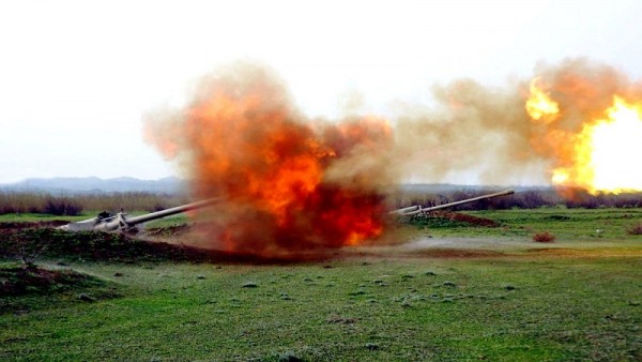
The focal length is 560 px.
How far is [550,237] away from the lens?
32.8 m

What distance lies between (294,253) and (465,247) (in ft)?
29.7

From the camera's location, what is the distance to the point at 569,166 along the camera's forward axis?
24.8m

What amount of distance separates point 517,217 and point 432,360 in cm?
4521

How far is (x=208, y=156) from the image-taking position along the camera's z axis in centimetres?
2739

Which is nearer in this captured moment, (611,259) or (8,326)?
(8,326)

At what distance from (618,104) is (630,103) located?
437 mm

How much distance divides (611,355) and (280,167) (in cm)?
1922

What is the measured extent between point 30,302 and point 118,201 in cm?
5817

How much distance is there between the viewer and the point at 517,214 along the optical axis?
55031 millimetres

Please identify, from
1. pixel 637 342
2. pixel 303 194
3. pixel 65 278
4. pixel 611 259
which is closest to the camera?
pixel 637 342

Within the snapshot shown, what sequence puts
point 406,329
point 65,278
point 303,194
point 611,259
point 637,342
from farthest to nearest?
point 303,194 → point 611,259 → point 65,278 → point 406,329 → point 637,342

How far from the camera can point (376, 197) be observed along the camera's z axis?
29.1m

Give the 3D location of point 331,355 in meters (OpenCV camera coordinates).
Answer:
(0.17, 2.94, 9.39)

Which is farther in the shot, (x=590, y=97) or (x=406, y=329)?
(x=590, y=97)

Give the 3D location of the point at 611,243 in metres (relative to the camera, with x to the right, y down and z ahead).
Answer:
(15.76, 3.40, 30.19)

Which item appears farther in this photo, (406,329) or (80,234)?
(80,234)

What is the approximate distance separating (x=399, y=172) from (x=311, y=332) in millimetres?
18023

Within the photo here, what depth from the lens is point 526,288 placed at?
1545 cm

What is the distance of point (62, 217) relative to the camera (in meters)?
50.8

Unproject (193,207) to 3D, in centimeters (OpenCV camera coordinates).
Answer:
(-619, 127, 2694)

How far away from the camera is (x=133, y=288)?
17.3 meters

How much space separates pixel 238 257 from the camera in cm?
2573
